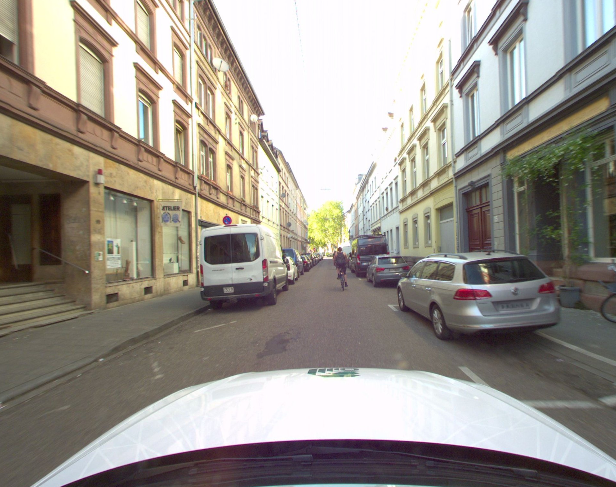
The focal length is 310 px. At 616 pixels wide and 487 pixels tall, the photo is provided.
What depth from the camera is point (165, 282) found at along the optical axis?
12160 millimetres

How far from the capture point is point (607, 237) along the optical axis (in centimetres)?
662

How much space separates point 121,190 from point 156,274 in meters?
3.18

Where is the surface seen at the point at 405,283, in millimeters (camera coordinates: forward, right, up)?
(7312, 2350, -947)

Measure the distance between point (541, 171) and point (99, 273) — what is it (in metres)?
11.9

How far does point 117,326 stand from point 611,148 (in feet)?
36.4

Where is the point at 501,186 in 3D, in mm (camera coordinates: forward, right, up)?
(9740, 6289, 1811)

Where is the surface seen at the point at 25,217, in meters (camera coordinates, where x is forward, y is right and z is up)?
(9.19, -7.73, 0.69)

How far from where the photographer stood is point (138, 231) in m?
11.7

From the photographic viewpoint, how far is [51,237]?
8956 millimetres

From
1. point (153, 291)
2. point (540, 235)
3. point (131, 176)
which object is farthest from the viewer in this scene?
point (153, 291)

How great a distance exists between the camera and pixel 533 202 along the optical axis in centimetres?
820

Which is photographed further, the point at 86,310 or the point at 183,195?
the point at 183,195

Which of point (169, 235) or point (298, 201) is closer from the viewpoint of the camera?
point (169, 235)

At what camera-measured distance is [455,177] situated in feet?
42.9

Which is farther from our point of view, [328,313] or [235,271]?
[235,271]

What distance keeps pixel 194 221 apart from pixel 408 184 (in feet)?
47.2

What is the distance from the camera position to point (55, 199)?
8.95 metres

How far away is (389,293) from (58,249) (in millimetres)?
10347

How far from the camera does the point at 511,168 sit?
829 centimetres

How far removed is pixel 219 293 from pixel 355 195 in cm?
5923

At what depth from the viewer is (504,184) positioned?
9.57 meters

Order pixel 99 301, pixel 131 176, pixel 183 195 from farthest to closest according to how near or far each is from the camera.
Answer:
pixel 183 195 > pixel 131 176 > pixel 99 301
